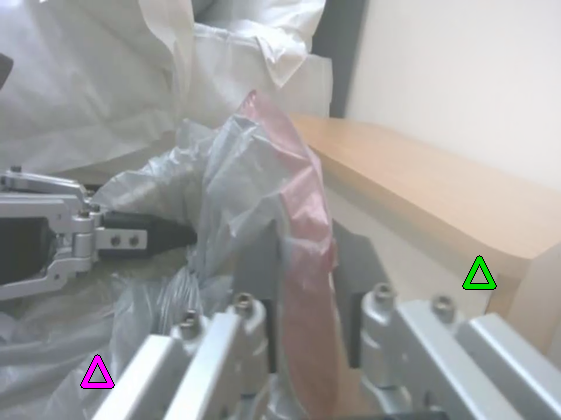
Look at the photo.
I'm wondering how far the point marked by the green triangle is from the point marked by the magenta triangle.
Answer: Best guess: 26.4 cm.
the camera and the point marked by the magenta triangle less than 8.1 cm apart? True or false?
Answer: False
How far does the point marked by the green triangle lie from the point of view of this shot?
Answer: The camera is 21.7 cm from the point marked by the green triangle.
